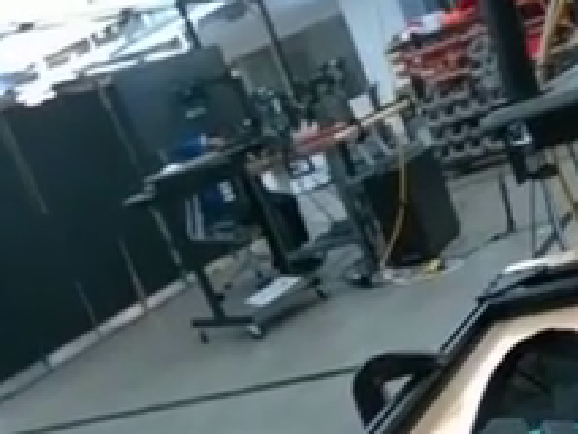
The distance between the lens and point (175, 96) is 5.03 m.
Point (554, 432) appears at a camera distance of 0.09 m.
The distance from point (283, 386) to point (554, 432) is 3.43 m.
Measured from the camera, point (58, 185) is 5.28 m away.
